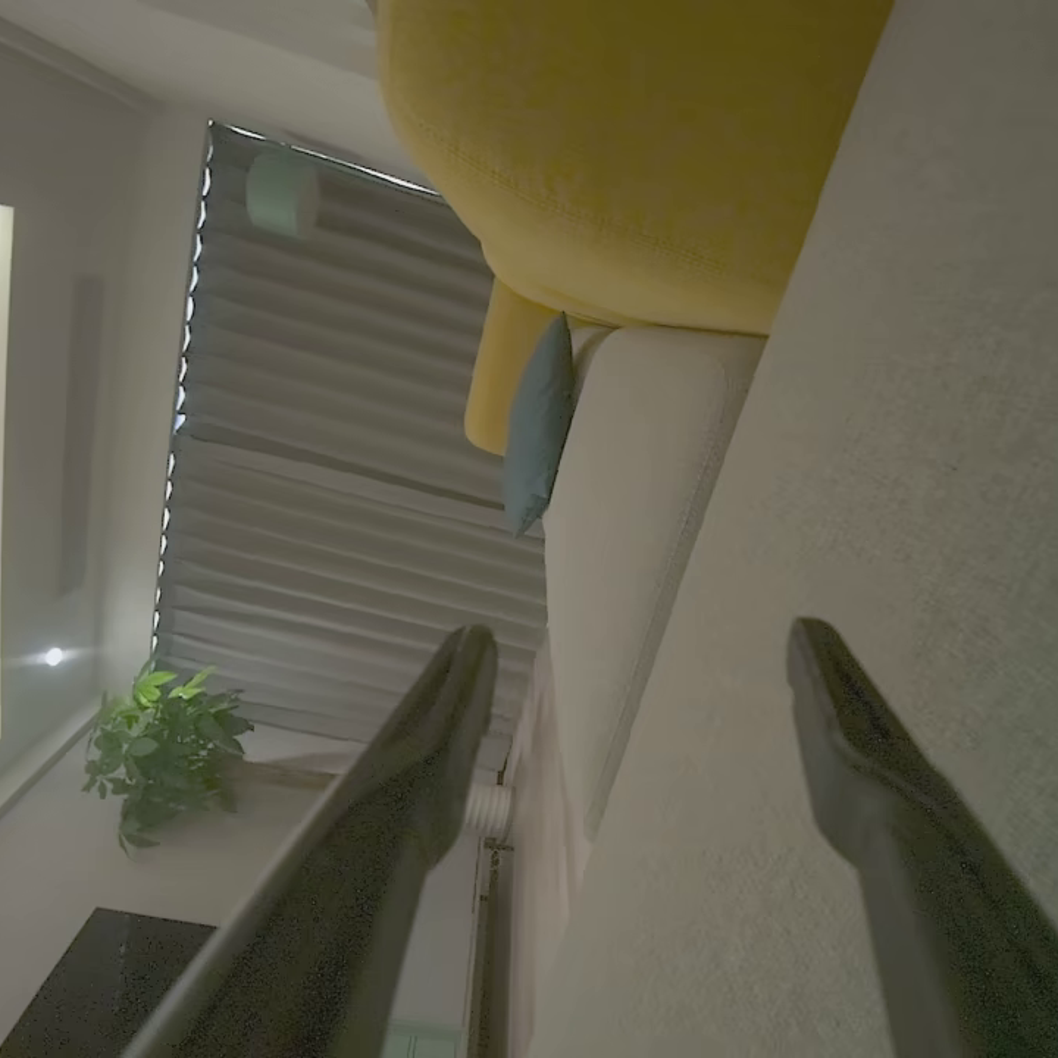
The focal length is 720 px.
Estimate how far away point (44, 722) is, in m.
3.60
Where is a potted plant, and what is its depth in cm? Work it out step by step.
Position in the image: (163, 739)
Edge pixels: (86, 783), (238, 716)
Size in pixels = sqrt((238 - 86)**2 + (783 - 716)**2) = 166 px
Real size ~ 71.0 cm
Depth = focal length * real size / size in pixels = 720 * 71.0 / 166 = 308.0 cm
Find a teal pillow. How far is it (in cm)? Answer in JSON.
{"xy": [548, 379], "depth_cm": 175.9}
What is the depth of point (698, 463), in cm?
65.4
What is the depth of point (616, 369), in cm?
118.6
